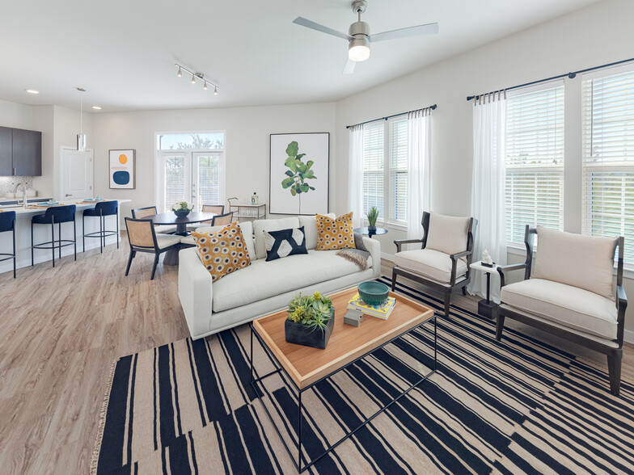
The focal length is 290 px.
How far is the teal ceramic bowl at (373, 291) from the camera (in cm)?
209.8
